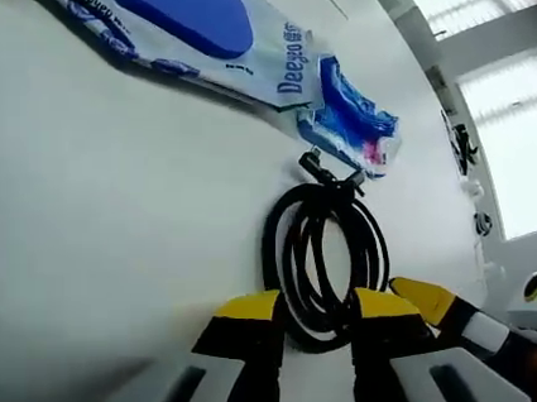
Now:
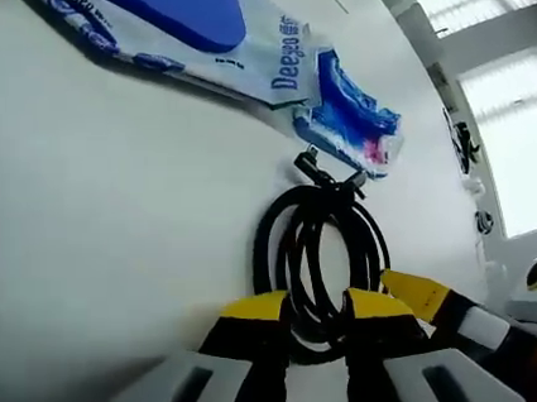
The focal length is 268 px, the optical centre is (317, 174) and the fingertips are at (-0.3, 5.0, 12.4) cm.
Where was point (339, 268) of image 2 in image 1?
[340, 261]
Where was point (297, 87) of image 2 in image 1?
[302, 91]
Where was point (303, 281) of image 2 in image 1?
[308, 274]
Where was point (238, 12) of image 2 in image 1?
[245, 20]
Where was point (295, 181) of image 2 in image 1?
[299, 179]
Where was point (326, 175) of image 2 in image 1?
[329, 173]
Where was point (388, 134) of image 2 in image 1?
[386, 136]
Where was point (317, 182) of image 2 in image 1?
[320, 180]
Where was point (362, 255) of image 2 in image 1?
[362, 252]
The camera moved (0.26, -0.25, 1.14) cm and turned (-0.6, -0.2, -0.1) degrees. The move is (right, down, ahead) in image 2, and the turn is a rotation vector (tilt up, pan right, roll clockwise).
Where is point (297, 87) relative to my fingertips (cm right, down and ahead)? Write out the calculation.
In image 1: (302, 91)
Lens distortion: small
Corrected for the turn = (302, 91) rotated by (0.6, 0.2, 0.1) degrees = (303, 88)
Disparity in x = 303 - 297 = 6 px, too small to triangulate
Estimated depth ≈ 15.5 cm
Right of the camera ≈ -1.2 cm
Down from the camera ≈ -5.2 cm
From the fingertips = (right, down, depth) - fingertips = (-1.2, -5.2, 15.5) - (-0.3, 5.0, 12.4) = (-0.9, -10.2, 3.1) cm
Between the fingers? no
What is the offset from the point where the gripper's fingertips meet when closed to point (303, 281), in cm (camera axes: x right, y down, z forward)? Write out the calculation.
In image 1: (308, 274)
Lens distortion: too large to triangulate
Estimated depth ≈ 14.6 cm
Right of the camera ≈ -0.8 cm
Down from the camera ≈ 6.2 cm
From the fingertips = (right, down, depth) - fingertips = (-0.8, 6.2, 14.6) - (-0.3, 5.0, 12.4) = (-0.5, 1.2, 2.2) cm
Between the fingers? no
